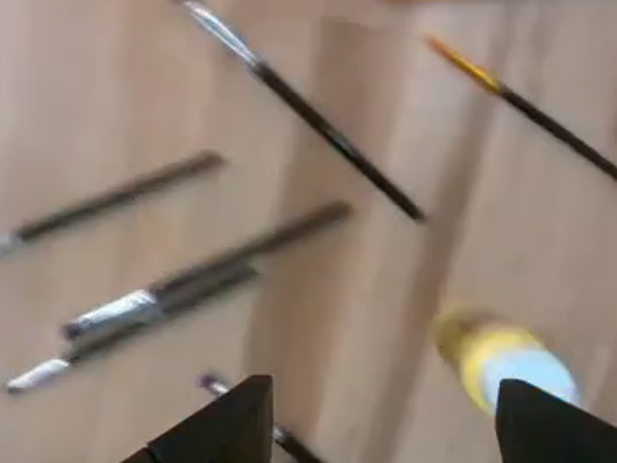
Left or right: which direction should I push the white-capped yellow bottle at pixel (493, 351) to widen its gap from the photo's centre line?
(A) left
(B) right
B
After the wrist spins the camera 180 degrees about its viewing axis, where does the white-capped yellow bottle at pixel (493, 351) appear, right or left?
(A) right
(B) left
B
